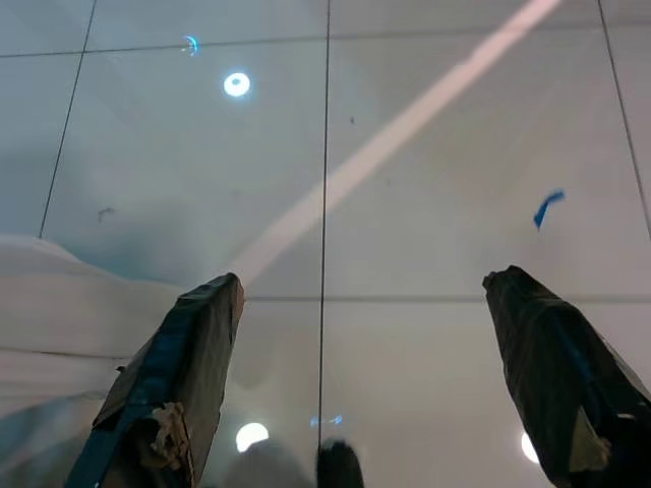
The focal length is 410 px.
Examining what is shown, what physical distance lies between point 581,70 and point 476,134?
25.2 cm

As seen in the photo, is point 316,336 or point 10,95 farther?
point 10,95

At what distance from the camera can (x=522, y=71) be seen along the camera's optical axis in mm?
814

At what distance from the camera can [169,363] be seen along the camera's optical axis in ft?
0.228

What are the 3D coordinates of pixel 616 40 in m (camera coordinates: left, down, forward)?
(-0.579, -0.393, 0.812)

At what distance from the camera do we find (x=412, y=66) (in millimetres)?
826

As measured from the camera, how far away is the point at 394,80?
82.0cm

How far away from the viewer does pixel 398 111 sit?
0.804m

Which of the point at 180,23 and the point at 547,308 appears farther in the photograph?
the point at 180,23

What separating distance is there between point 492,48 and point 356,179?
396mm

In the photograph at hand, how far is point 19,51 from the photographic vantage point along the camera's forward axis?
91.7 centimetres

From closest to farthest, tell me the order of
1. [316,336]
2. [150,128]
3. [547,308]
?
1. [547,308]
2. [316,336]
3. [150,128]

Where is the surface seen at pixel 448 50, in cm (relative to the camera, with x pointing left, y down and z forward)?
(-24.9, -38.2, 83.0)

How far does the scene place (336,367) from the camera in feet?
2.228

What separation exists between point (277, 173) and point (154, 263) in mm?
296

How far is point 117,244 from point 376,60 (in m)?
0.638

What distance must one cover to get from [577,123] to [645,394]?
87.5 cm

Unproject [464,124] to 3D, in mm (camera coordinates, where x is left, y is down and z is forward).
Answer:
(-269, -220, 794)

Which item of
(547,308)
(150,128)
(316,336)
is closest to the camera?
(547,308)

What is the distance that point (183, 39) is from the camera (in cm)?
88.4

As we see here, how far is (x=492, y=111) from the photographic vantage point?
79.9 centimetres

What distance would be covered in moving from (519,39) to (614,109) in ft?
0.755
